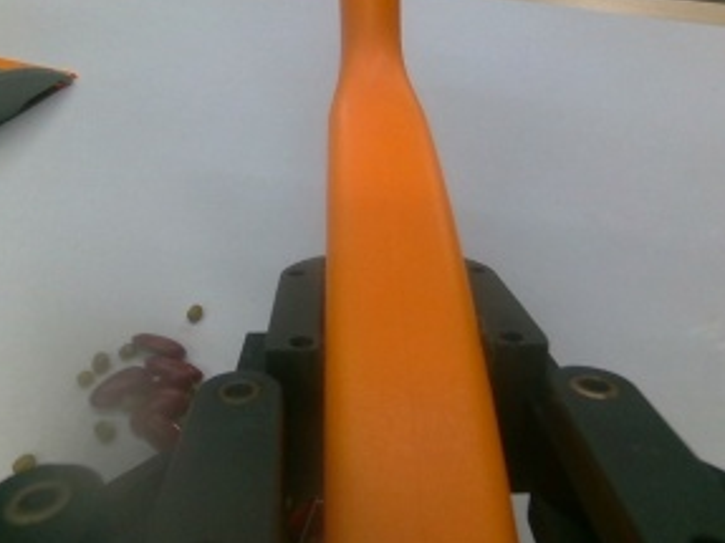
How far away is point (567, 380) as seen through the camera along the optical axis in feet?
0.242

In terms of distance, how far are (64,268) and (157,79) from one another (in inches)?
5.15

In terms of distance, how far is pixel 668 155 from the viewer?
23.4cm

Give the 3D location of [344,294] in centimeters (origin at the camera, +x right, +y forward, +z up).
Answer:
(-0.3, 8.3, -0.3)

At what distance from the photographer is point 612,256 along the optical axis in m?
0.190

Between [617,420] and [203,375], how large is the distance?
0.370 ft

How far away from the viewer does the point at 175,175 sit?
213 millimetres

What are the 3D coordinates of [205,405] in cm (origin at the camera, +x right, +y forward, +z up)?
(-2.0, 6.8, -1.7)

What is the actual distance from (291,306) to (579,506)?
0.050m

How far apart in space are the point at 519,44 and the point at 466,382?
0.277 m

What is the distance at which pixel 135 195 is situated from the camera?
204mm

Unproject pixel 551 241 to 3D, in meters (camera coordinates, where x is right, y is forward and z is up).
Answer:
(0.066, 0.195, 0.011)

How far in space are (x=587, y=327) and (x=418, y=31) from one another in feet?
0.693

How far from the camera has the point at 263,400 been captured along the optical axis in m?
0.069

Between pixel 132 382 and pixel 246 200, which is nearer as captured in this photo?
pixel 132 382

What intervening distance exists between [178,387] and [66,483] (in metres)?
0.089

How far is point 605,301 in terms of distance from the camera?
0.176 metres

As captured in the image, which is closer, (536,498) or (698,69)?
(536,498)

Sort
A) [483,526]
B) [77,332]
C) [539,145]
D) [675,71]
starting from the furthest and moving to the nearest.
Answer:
[675,71]
[539,145]
[77,332]
[483,526]

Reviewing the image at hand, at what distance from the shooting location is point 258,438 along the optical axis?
0.062 m

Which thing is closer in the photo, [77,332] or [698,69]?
[77,332]

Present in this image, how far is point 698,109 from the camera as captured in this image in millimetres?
261

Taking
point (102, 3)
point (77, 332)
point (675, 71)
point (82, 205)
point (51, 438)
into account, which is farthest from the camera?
point (102, 3)
